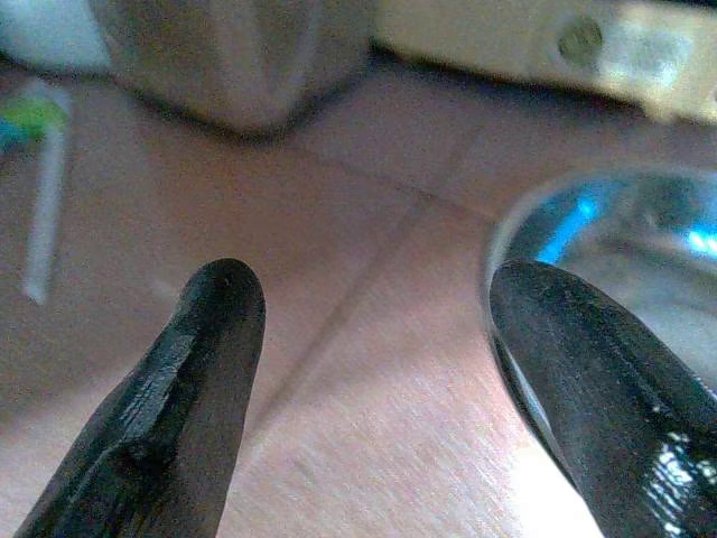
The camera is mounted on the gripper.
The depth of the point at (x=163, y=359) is 7 cm.
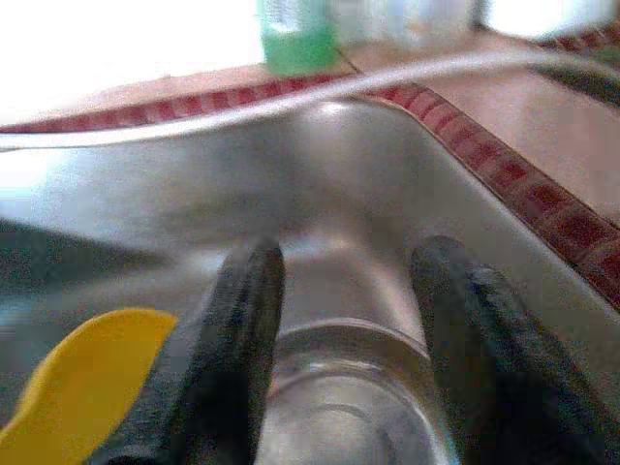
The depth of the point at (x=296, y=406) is 26 cm.
